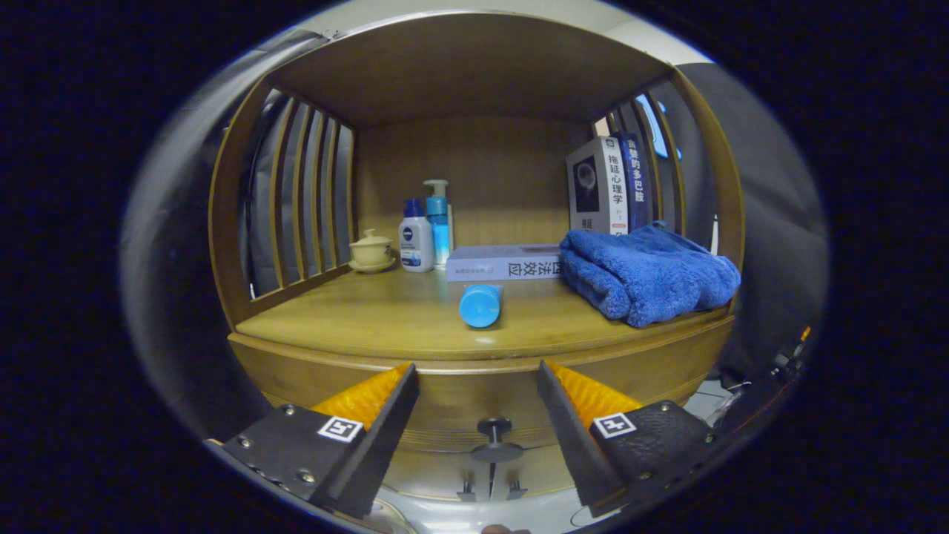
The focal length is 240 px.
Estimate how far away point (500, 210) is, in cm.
47.2
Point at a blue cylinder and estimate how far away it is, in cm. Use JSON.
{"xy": [480, 305], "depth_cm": 17.7}
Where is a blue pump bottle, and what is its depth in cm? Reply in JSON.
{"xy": [438, 221], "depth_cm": 40.1}
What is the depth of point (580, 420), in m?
0.077
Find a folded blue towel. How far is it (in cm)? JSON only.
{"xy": [645, 276], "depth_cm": 15.4}
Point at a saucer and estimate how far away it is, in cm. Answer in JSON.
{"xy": [372, 268], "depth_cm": 39.2}
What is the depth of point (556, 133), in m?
0.429
